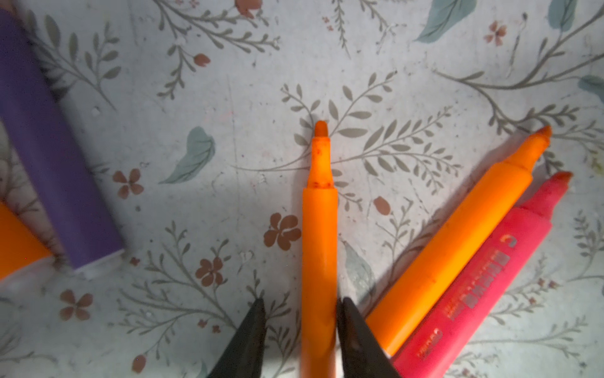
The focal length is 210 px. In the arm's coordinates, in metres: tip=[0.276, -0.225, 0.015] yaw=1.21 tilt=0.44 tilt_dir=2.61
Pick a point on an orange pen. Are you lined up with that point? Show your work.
Orange pen: at (319, 249)
Spot straight below the gripper: (300, 311)
Offset right in the image ≈ 0.007 m
Offset up in the image ≈ 0.028 m
Image right, in the arm's axes = (cos(yaw), sin(yaw)) = (cos(1.21), sin(1.21)) = (0.353, 0.936)
Image up, in the arm's axes = (-sin(yaw), cos(yaw)) = (-0.936, 0.353)
Move = offset right × image right + offset up × image up = 0.007 × (0.353, 0.936) + 0.028 × (-0.936, 0.353) = (-0.024, 0.016) m
Target = tip + move = (0.276, -0.225) + (-0.024, 0.016) = (0.252, -0.209) m
Distance to move = √((-0.024)² + 0.016²) = 0.029 m
Lined up (within 0.02 m)? 0.029 ≥ 0.02, so no
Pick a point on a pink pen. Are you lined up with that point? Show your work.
Pink pen: at (490, 278)
Spot straight below the gripper: (300, 311)
Offset right in the image ≈ 0.084 m
Offset up in the image ≈ 0.013 m
Image right, in the arm's axes = (cos(yaw), sin(yaw)) = (cos(1.21), sin(1.21)) = (0.353, 0.936)
Image up, in the arm's axes = (-sin(yaw), cos(yaw)) = (-0.936, 0.353)
Move = offset right × image right + offset up × image up = 0.084 × (0.353, 0.936) + 0.013 × (-0.936, 0.353) = (0.017, 0.083) m
Target = tip + move = (0.276, -0.225) + (0.017, 0.083) = (0.293, -0.142) m
Distance to move = √(0.017² + 0.083²) = 0.085 m
Lined up (within 0.02 m)? 0.085 ≥ 0.02, so no
